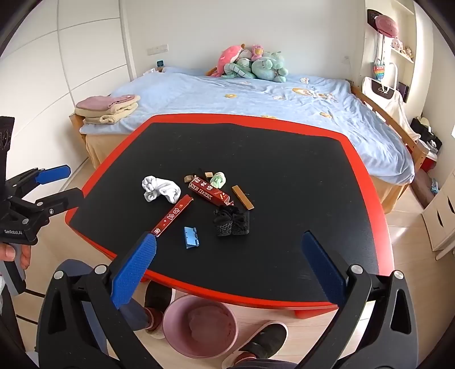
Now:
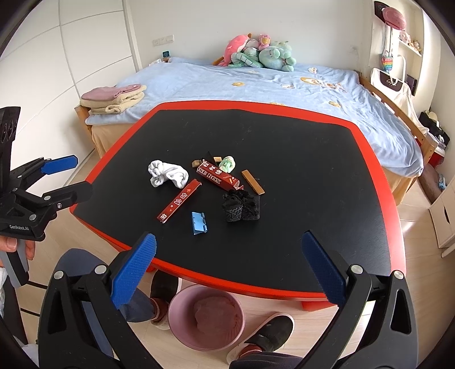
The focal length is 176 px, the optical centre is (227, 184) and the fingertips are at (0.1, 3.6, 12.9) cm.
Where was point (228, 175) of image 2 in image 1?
[219, 191]
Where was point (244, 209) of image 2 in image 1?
[233, 224]
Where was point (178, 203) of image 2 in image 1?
[171, 218]
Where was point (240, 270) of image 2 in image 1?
[231, 282]
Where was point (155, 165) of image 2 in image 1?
[149, 180]
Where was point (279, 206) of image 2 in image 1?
[268, 220]
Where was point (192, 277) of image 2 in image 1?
[184, 288]
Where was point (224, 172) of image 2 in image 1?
[215, 188]
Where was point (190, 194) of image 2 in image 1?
[182, 209]
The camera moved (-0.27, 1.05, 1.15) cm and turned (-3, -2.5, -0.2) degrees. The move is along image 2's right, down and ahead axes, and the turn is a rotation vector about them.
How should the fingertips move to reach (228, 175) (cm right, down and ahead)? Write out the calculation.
In image 1: (219, 191)
Lens distortion: small
Corrected for the turn = (219, 191) rotated by (3, 2.5, 0.2) degrees = (227, 182)
Parallax in y = 182 - 175 = 7 px, too small to triangulate
Depth by eye ~ 30.2 cm
Right of the camera = (x - centre x) * depth / focal length = (228 - 227) * 30.2 / 176 = 0.2 cm
Down from the camera = (y - centre y) * depth / focal length = (175 - 184) * 30.2 / 176 = -1.5 cm
Offset = (right, down, depth) - fingertips = (0.2, -1.5, 30.2) - (0.1, 3.6, 12.9) = (0.1, -5.1, 17.3) cm
Would the fingertips close on that exact spot? no
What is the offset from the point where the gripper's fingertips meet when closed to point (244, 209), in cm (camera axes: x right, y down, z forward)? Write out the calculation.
In image 1: (233, 224)
Lens distortion: small
Corrected for the turn = (233, 224) rotated by (3, 2.5, 0.2) degrees = (240, 215)
Parallax in y = 215 - 209 = 6 px, too small to triangulate
Depth by eye ~ 23.8 cm
Right of the camera = (x - centre x) * depth / focal length = (244 - 227) * 23.8 / 176 = 2.3 cm
Down from the camera = (y - centre y) * depth / focal length = (209 - 184) * 23.8 / 176 = 3.4 cm
Offset = (right, down, depth) - fingertips = (2.3, 3.4, 23.8) - (0.1, 3.6, 12.9) = (2.2, -0.2, 10.9) cm
Would the fingertips close on that exact spot? no
